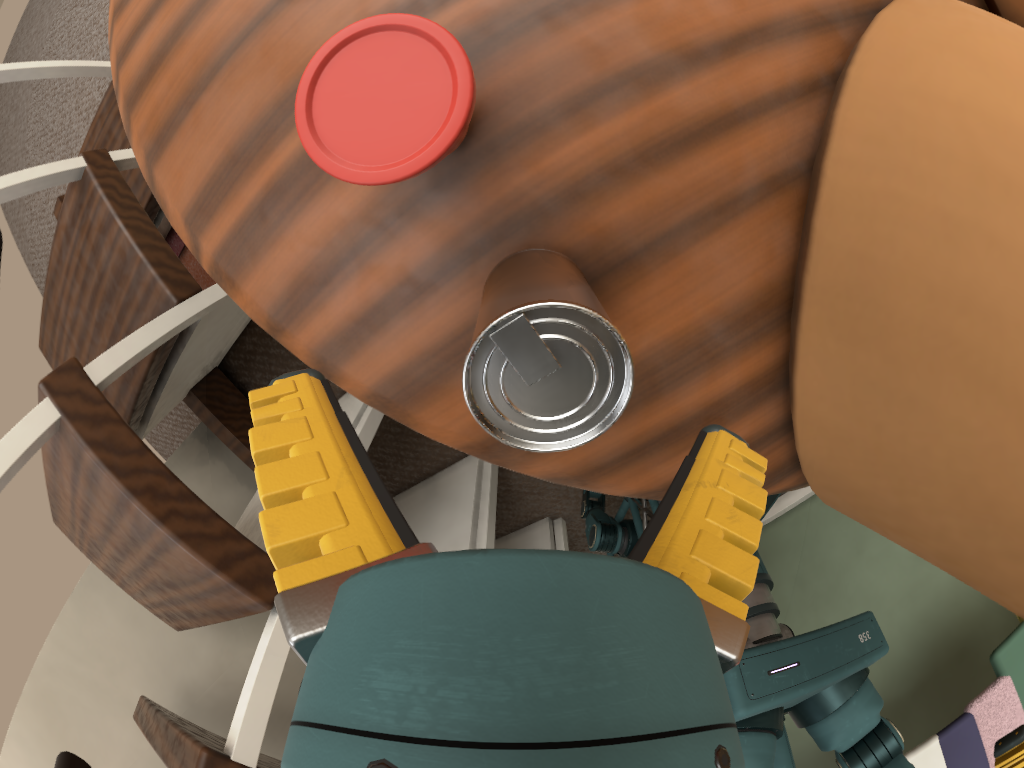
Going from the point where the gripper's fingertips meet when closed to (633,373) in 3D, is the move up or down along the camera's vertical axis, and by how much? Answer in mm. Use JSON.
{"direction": "up", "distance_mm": 21}

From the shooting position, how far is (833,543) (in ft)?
3.688

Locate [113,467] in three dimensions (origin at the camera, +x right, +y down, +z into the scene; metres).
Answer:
(-0.492, 0.103, 0.293)

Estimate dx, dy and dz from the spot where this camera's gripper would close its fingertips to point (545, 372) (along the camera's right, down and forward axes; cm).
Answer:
(1.1, -2.1, 1.8)

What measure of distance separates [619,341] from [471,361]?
0.052m

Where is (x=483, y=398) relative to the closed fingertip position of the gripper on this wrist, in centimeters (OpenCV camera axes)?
(-1.1, -1.2, 2.7)

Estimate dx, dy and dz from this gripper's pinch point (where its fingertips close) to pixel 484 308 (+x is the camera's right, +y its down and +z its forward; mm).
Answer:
(-12, -48, 39)

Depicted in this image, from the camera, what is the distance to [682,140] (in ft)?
0.551

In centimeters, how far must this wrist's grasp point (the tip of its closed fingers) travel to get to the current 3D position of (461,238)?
13.0

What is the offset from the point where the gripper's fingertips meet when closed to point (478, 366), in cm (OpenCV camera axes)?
(-1.3, -2.3, 2.0)

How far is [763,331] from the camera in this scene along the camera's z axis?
224 millimetres

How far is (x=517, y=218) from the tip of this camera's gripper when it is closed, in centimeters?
13.0

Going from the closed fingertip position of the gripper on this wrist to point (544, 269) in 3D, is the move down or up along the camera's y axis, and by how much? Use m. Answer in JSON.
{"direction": "up", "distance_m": 0.066}

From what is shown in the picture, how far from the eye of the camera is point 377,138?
4.22 inches

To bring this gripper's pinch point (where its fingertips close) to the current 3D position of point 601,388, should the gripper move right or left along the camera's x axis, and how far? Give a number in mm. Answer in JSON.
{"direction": "right", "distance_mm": 32}

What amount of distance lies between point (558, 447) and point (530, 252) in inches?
4.09

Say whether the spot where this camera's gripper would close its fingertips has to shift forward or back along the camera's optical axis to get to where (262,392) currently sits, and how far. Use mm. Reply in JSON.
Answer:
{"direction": "back", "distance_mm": 29}

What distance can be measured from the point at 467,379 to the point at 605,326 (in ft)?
0.168

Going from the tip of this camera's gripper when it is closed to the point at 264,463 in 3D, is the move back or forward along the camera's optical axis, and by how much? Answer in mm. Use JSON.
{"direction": "back", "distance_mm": 45}

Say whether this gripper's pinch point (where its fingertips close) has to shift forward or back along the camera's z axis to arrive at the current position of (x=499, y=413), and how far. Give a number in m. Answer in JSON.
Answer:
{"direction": "forward", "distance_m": 0.029}
